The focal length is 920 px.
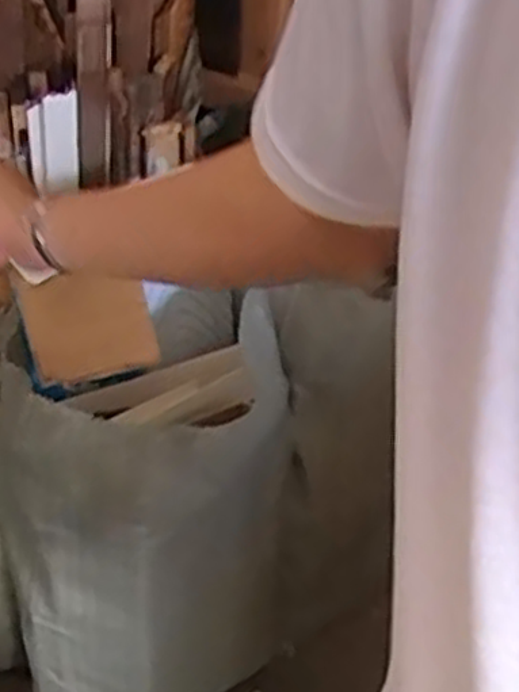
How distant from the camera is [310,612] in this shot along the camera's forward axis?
1432 mm

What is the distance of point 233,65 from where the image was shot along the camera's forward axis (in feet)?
4.286

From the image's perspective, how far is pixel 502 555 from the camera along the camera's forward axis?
0.292m

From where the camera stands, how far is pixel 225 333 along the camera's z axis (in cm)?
109.0

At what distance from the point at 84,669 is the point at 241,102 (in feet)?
2.600

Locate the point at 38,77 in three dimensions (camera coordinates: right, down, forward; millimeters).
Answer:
(-263, -317, 1091)

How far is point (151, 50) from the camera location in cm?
121.6

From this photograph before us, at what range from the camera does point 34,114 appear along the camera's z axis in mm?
1048

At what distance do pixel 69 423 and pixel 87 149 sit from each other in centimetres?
39.3

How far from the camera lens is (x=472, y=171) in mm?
269

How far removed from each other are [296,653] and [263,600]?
197 millimetres

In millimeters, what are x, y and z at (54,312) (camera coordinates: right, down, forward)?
(-210, -35, 932)

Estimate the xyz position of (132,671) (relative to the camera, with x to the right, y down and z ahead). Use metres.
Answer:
(-0.158, 0.404, 1.116)

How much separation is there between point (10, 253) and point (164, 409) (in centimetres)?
33.8

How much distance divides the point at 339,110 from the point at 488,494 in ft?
0.474

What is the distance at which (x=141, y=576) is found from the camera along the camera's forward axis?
3.438 ft

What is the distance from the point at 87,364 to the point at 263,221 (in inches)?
17.61

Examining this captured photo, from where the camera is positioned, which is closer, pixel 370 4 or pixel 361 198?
pixel 370 4

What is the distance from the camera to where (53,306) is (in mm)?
931
